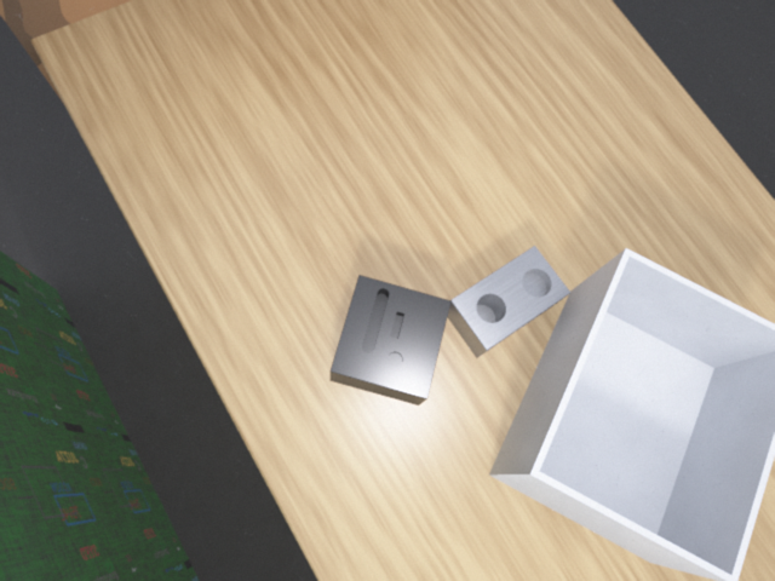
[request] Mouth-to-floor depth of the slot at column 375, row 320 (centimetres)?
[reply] 2
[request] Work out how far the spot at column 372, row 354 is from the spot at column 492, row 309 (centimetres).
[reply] 15
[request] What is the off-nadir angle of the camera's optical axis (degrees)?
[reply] 18
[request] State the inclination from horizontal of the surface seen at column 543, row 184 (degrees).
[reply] 0
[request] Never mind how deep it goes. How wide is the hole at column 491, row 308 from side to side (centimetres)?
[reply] 3
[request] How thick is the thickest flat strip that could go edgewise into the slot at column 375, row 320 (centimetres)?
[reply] 1
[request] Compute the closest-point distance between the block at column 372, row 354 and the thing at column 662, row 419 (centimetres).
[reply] 9
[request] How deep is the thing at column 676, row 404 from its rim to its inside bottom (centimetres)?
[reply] 12
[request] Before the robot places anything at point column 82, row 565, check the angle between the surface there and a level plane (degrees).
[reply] 90
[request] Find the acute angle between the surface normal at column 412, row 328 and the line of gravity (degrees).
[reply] 0
